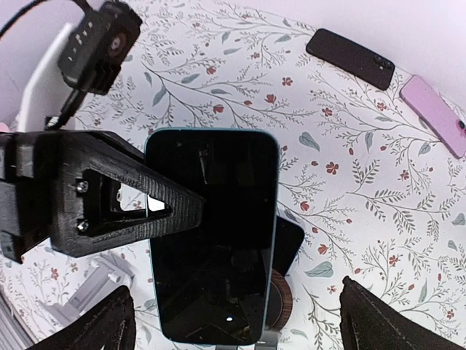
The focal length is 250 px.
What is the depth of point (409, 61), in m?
0.310
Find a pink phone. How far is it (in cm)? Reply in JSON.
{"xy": [419, 96], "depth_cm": 30.2}
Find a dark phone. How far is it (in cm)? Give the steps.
Location: (290, 233)
Opposite edges: (286, 273), (291, 221)
Span in the image = sqrt((291 - 286)**2 + (273 - 221)**2) = 52 px
Real span ~ 5.8 cm
Depth = focal length * real span / span in the image = 250 * 5.8 / 52 = 27.9 cm
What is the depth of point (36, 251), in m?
0.302
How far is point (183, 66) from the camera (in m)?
0.370
